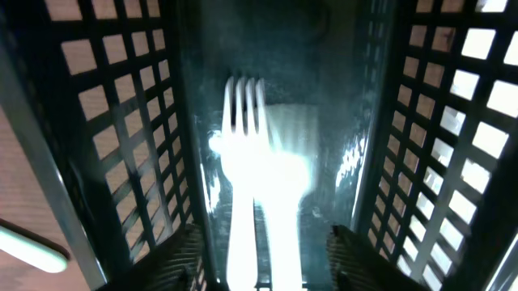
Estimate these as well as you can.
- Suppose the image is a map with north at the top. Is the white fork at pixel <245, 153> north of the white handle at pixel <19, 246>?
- Yes.
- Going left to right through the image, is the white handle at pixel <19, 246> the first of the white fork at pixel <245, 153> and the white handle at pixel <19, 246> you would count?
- Yes.
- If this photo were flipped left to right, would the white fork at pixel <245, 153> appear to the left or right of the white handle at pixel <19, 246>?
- Left.
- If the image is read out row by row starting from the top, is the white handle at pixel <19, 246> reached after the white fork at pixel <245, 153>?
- Yes.
